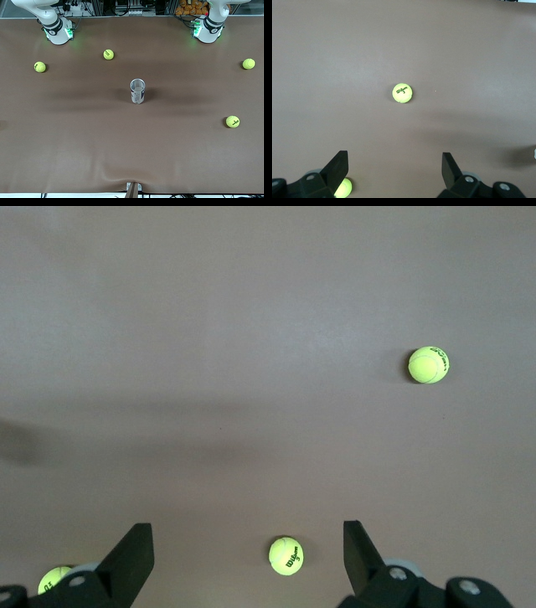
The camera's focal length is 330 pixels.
Q: Estimate the distance between the camera and the ball near 284,554. A rough figure will do.
A: 61 centimetres
Q: Give me the range from the camera to point 320,387. A rough figure will do.
A: 62 centimetres
Q: Give me the range from the camera to point 503,423. A rough figure will do.
A: 62 centimetres
Q: Distance of point 483,371 from the lens? A rough figure will do.
A: 61 centimetres
